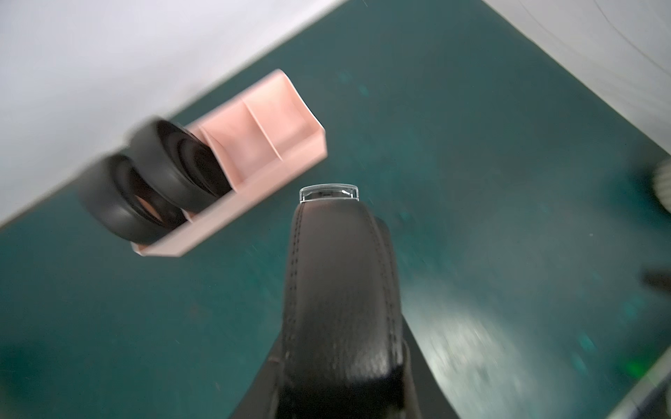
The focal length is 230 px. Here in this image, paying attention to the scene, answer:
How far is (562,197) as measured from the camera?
0.352 metres

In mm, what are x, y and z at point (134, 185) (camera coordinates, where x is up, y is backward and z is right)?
(22, -280, -237)

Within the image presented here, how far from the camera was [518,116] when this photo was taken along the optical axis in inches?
15.17

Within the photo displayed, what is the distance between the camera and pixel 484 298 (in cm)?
32.8

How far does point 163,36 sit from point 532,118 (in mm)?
586

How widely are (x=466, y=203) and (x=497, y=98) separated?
0.606ft

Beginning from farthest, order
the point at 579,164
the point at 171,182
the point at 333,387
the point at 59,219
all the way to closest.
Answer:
1. the point at 59,219
2. the point at 579,164
3. the point at 171,182
4. the point at 333,387

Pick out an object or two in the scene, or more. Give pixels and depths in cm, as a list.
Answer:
- back wall (109, 54): 32.4 cm
- coiled belt (338, 290): 7.0 cm
- pink tray (261, 192): 35.8 cm

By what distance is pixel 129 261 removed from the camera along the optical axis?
0.371 m

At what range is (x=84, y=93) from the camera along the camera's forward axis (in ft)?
1.117

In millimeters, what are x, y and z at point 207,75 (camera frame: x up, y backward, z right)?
(218, -421, -225)

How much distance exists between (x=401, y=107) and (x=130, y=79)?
1.413 feet

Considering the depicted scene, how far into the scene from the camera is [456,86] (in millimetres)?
404

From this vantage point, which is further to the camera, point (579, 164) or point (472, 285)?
point (579, 164)

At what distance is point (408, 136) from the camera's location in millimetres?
389

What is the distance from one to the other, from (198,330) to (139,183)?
0.679 ft

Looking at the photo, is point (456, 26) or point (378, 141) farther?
point (456, 26)

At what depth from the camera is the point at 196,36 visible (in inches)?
14.53
